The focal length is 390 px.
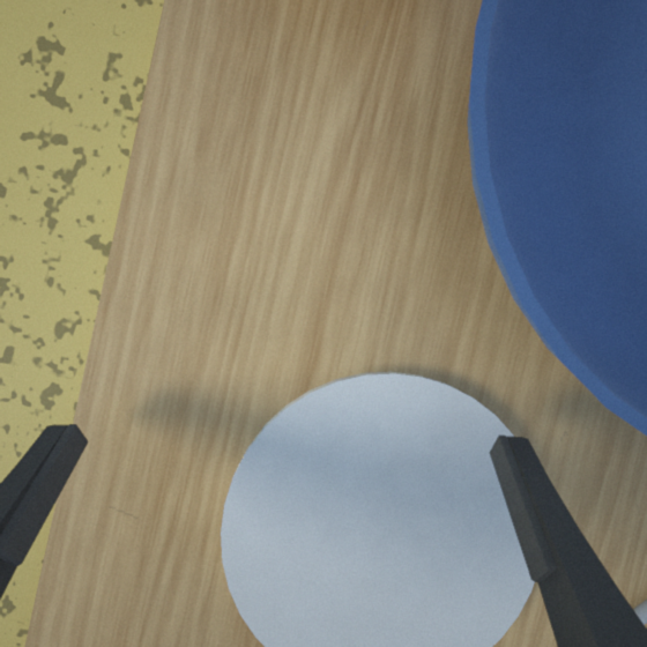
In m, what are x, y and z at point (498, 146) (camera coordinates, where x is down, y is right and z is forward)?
(-0.045, 0.044, 0.098)

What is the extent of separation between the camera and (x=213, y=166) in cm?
11.1

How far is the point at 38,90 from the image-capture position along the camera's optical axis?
11.0cm

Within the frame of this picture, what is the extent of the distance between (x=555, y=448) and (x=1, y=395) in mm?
166

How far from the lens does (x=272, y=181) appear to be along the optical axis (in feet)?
0.368

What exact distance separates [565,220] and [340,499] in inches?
4.12

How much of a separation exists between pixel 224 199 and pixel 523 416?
111 mm

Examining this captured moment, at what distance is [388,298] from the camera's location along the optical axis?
4.53 inches

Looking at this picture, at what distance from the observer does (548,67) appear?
0.106 meters

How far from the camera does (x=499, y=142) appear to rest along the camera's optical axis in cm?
9.8

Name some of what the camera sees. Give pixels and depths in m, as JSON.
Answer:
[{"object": "coaster", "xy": [374, 521], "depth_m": 0.113}]

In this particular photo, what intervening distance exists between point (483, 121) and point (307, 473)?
0.097 metres

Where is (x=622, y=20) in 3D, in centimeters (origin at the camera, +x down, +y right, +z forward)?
(-8.6, 8.5, 10.9)

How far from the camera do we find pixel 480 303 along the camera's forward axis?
116 mm

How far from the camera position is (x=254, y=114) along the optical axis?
0.111 metres
